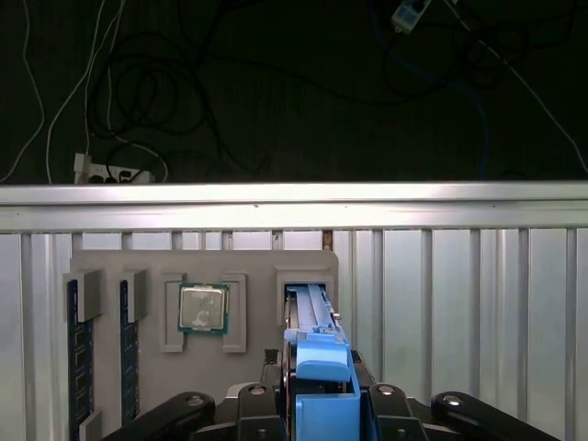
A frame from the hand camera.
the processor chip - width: 0.035 meters.
